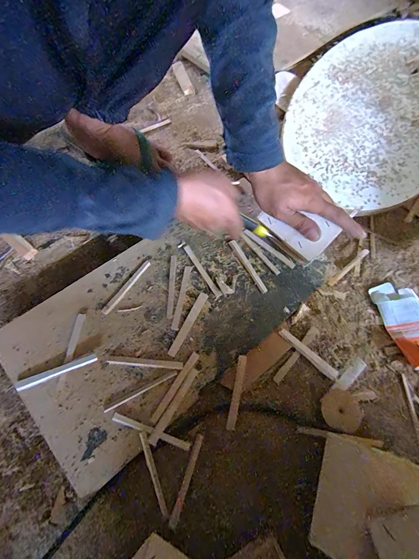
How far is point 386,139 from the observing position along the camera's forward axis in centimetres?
53.0

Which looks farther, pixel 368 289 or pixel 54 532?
pixel 368 289

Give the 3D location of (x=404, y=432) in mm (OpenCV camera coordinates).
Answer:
(233, 183, 354)

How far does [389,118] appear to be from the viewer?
0.550m

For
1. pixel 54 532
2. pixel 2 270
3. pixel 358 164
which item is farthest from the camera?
pixel 358 164

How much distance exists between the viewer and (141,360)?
1.182 feet

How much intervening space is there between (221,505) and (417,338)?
333mm

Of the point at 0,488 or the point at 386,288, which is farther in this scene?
the point at 386,288

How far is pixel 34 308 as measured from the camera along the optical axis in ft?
1.194

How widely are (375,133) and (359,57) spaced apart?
0.202 m

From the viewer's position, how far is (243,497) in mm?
318

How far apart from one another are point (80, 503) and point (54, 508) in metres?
0.032

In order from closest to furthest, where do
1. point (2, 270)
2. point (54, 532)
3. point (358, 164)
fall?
point (54, 532), point (2, 270), point (358, 164)

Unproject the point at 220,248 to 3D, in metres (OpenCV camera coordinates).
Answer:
(0.016, -0.047, 0.433)

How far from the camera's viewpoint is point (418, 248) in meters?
0.479

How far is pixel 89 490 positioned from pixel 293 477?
222 millimetres

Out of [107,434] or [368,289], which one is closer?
[107,434]

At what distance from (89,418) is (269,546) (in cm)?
22.5

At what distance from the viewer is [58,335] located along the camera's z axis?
0.358 m

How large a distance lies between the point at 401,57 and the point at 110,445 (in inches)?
35.40

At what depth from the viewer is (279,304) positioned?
1.344ft

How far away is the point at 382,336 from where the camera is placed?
0.418 metres

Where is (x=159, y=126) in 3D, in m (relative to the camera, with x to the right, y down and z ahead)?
(-0.095, -0.293, 0.547)
